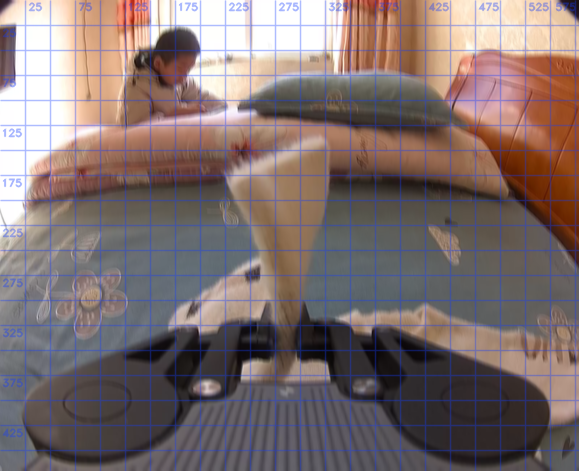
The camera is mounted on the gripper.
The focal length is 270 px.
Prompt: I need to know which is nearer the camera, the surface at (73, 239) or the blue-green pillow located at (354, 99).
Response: the surface at (73, 239)

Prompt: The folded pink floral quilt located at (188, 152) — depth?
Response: 69.8 cm

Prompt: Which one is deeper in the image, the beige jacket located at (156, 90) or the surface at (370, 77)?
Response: the beige jacket located at (156, 90)

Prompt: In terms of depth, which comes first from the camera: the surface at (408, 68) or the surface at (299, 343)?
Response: the surface at (299, 343)

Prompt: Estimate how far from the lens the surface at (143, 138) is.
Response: 68.9 cm

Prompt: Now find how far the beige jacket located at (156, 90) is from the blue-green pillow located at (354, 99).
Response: 80.0 cm

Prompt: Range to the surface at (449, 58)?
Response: 123.1 cm

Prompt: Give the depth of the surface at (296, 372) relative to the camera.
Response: 31.1 cm

